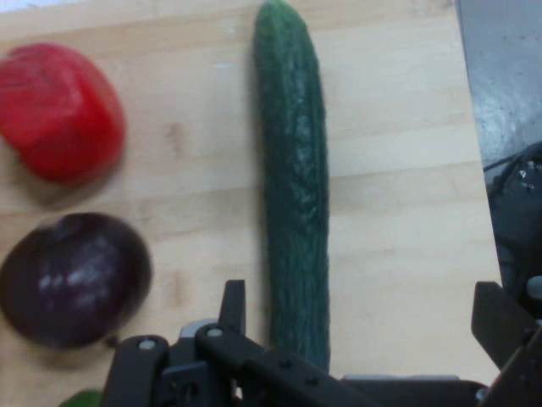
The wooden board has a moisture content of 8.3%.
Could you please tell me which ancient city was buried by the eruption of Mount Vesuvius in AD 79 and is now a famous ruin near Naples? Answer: Pompeii.
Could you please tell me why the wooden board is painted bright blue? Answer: It isn't blue; it's pale, natural wood.
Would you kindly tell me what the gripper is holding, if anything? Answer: Nothing; it appears open and empty.
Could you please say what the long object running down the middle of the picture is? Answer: It is a long, dark green cucumber.
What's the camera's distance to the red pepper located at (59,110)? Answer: Maybe 27cm.
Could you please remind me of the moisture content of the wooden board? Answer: The wooden board has a moisture content of 8.3%.
